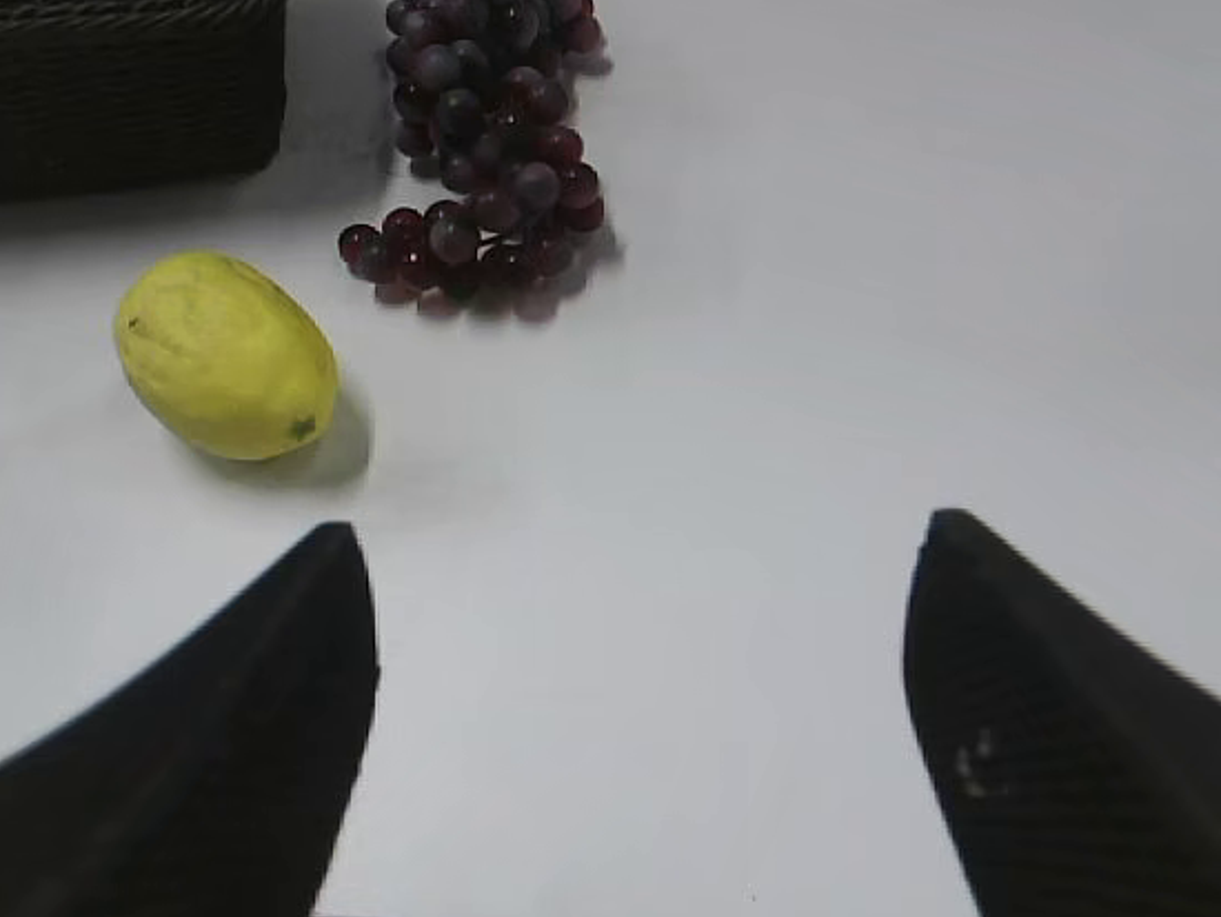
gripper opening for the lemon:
3.2 inches
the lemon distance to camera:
14.3 inches
